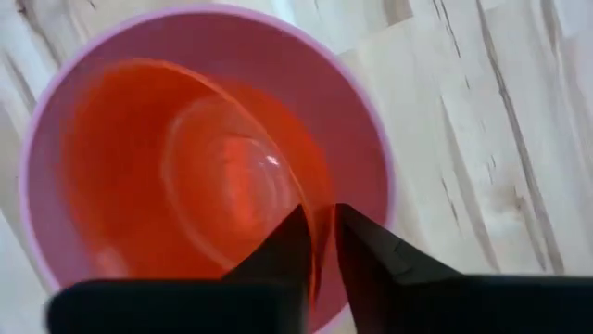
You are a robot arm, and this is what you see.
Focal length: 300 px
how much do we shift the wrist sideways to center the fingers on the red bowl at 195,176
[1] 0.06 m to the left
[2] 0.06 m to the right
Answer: 1
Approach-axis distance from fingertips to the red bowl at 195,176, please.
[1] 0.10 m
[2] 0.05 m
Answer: 2
